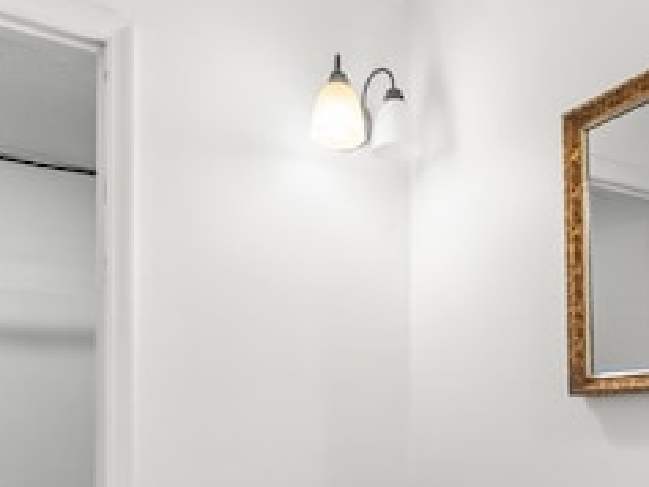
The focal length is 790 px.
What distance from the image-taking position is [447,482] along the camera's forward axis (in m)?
1.89

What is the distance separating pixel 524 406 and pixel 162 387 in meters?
0.81

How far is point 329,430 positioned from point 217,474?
0.30m

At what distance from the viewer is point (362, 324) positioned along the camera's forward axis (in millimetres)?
2081

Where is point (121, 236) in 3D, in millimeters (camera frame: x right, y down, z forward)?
(-429, 0, 1867)

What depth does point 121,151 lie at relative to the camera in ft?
6.25

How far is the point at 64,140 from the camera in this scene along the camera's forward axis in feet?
11.1

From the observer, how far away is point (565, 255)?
1597mm

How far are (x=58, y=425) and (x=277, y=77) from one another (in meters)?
1.89

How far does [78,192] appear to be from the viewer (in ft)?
11.5

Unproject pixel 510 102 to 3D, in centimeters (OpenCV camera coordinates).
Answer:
(44, -32, 184)

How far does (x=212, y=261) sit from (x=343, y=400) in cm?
47

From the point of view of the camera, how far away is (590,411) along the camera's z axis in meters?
1.48

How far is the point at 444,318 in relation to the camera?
1.99 meters

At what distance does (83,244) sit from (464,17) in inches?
78.7

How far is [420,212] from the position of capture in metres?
2.15

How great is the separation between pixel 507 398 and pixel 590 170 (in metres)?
0.54

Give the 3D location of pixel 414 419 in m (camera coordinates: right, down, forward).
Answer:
(0.24, 0.47, 2.06)
